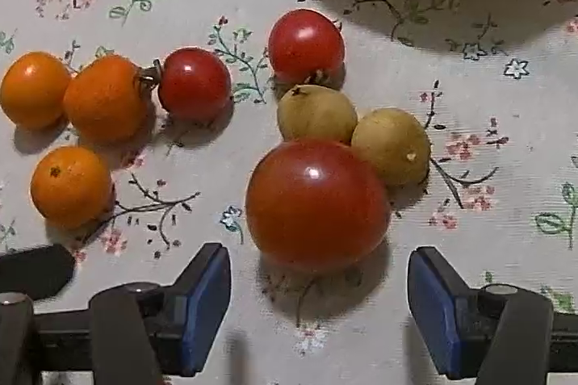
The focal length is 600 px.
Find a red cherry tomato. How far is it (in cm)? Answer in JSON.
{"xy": [313, 202], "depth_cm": 16.5}
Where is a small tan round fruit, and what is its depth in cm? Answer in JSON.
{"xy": [390, 140], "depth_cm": 18.8}
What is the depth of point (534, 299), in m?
0.091
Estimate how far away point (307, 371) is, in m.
0.174
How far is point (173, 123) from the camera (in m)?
0.238
